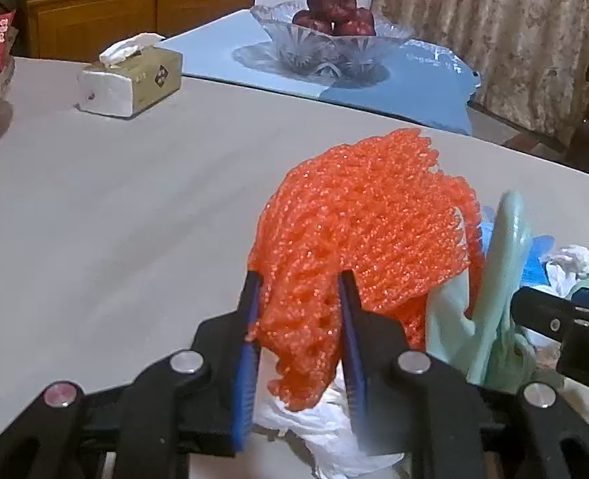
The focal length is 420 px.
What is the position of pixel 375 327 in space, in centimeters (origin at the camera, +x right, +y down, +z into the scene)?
(1.9, 2.1, 9.5)

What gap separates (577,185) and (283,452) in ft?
1.56

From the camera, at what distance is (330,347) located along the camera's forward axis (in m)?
0.10

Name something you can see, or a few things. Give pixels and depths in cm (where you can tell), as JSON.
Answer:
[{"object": "orange foam net", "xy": [365, 228]}, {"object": "tissue box", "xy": [131, 82], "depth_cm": 42.1}, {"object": "beige table", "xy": [26, 215], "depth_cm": 30.0}]

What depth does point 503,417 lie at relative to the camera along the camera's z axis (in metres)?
0.07

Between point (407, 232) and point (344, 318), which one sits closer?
point (344, 318)

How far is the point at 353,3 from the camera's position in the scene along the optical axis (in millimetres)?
573

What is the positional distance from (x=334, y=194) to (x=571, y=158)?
136.5 centimetres

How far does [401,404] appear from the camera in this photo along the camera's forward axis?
0.247 ft

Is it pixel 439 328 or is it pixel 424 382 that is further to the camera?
pixel 439 328

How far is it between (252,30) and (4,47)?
56.5cm

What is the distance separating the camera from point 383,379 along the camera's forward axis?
0.08 metres

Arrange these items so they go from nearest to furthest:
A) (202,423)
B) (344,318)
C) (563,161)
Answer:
(202,423), (344,318), (563,161)

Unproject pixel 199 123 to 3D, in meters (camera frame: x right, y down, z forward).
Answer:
(-0.110, -0.131, 0.456)

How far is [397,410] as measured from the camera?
0.243 ft

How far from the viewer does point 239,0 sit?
1.25 m

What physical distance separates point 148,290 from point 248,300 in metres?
0.18

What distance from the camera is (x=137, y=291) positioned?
0.858ft
